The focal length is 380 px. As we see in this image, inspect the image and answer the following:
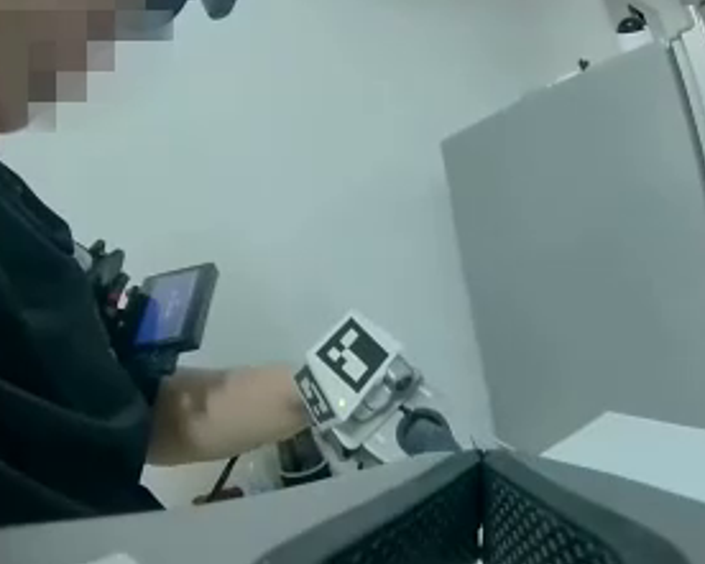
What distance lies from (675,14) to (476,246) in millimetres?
1632

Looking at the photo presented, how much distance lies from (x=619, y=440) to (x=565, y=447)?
5.3 cm

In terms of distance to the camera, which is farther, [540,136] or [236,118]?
[236,118]

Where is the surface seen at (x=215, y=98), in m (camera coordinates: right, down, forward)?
(-0.296, -0.365, 0.782)

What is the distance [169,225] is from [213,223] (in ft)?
0.263

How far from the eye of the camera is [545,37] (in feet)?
3.493

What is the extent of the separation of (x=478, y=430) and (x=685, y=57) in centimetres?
88.8

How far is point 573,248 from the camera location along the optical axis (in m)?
0.552

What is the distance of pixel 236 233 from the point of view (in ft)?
2.559

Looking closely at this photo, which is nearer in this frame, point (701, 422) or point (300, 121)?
point (701, 422)

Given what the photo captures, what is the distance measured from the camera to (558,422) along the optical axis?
0.630 metres

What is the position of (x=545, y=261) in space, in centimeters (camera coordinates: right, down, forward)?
(32.5, -3.5, 60.4)

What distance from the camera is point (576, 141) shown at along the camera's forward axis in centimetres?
51.7

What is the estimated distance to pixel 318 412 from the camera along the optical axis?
1.165 ft

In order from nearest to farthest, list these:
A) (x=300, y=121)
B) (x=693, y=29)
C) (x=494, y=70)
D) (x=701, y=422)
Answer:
(x=693, y=29), (x=701, y=422), (x=300, y=121), (x=494, y=70)

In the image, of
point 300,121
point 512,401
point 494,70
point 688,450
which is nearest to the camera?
point 688,450

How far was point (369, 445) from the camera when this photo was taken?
0.338 m

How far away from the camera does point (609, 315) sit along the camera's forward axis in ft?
1.679

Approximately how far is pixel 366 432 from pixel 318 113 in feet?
2.340

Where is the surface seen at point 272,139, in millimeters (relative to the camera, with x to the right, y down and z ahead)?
(-176, -291, 811)

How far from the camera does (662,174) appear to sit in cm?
40.4

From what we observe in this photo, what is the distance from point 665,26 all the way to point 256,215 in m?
1.675

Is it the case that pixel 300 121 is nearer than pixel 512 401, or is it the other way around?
pixel 512 401
